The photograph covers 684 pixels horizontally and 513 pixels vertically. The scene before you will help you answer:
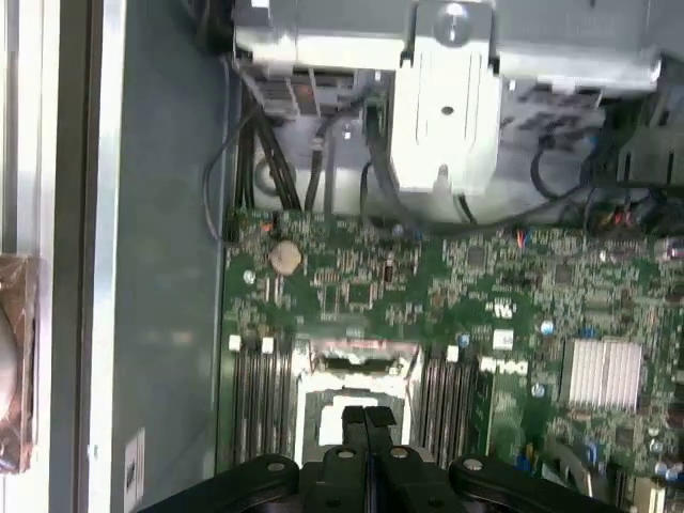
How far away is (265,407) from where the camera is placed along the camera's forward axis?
28.4cm

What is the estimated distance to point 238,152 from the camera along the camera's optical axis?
29.2 centimetres

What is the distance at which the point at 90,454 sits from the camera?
0.133 metres

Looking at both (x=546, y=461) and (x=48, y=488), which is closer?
(x=48, y=488)

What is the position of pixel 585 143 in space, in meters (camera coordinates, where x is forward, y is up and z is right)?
(0.289, 0.082, 0.169)

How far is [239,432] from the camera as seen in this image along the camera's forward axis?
287 mm

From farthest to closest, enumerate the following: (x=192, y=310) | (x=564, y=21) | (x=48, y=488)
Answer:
(x=192, y=310), (x=564, y=21), (x=48, y=488)

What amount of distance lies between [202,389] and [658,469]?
31.1cm

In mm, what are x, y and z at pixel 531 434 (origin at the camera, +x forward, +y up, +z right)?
(287, -117, 131)

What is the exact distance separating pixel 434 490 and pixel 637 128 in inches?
7.82

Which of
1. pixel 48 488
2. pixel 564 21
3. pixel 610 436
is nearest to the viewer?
pixel 48 488

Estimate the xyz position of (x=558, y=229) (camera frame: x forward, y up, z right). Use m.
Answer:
(0.280, 0.022, 0.145)

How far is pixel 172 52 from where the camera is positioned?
184 mm

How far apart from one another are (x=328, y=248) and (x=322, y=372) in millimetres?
83

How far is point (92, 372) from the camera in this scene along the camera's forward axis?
0.131m

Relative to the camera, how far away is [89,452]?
133mm

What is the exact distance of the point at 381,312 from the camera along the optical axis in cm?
28.3

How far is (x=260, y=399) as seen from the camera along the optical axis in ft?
0.937

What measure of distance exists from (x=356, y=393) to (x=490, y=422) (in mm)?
85

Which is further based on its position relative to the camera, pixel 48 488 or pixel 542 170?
pixel 542 170

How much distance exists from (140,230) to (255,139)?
0.146m

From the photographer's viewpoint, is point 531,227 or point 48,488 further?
point 531,227
